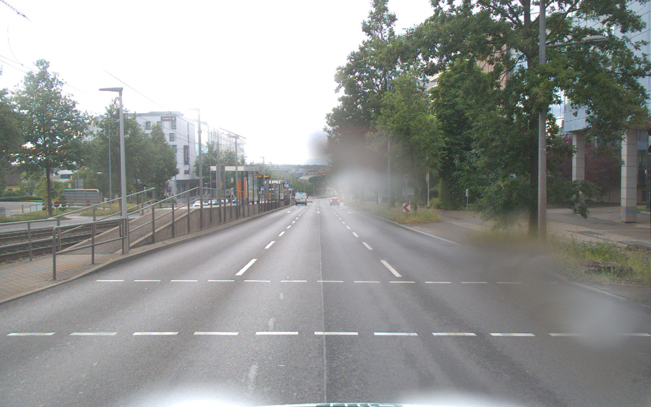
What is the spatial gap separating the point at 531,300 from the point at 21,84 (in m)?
53.8

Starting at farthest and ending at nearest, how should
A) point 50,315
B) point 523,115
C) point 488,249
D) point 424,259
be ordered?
point 523,115, point 488,249, point 424,259, point 50,315

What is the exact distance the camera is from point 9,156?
41064 mm

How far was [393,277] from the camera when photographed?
11020 mm

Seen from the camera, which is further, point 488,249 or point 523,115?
point 523,115

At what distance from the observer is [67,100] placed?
53.3 meters

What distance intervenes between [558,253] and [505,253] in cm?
192

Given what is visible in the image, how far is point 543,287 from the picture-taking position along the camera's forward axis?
9992mm

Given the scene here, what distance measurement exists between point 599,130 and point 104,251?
44.9 feet

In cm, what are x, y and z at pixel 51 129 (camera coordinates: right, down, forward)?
(-2498, -603, 4893)

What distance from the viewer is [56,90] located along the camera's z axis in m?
51.2

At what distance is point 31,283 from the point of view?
998 centimetres

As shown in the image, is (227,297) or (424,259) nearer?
(227,297)

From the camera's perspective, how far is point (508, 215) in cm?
1636

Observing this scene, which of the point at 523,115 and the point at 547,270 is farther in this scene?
the point at 523,115

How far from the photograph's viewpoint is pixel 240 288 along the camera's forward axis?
9442 millimetres

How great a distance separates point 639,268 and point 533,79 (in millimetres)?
4897

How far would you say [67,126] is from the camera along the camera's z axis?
52109 millimetres

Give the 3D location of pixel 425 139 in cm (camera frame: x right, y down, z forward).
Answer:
(614, -379, 3567)

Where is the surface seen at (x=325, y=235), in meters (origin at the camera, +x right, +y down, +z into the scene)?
(-0.22, 1.47, 23.95)

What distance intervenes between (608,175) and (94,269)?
5274cm

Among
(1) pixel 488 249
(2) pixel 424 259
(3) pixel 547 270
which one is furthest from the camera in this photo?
(1) pixel 488 249

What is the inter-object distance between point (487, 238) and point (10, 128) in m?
36.7
